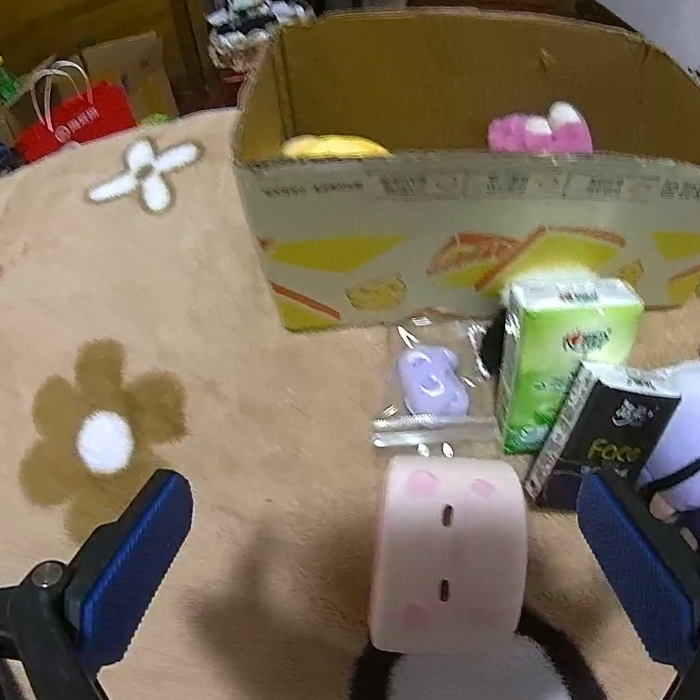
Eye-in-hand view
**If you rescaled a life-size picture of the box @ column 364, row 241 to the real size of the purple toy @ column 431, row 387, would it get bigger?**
No.

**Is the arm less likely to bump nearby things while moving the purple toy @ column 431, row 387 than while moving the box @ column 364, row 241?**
Yes.

